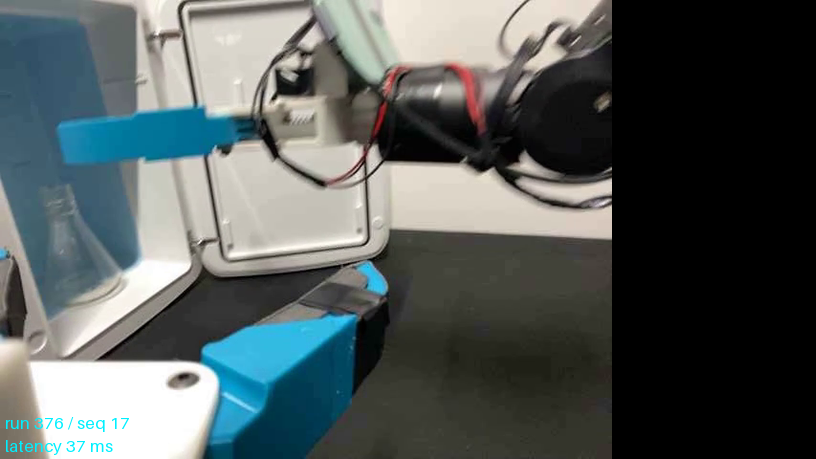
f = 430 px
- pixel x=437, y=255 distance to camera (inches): 24.2
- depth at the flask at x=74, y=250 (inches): 20.3
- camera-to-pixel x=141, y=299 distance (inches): 20.0
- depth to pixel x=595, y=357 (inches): 15.0
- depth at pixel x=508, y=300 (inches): 19.0
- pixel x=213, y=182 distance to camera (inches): 21.9
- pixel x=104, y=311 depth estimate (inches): 19.5
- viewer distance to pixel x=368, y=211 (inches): 23.1
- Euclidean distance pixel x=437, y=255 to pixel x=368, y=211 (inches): 4.9
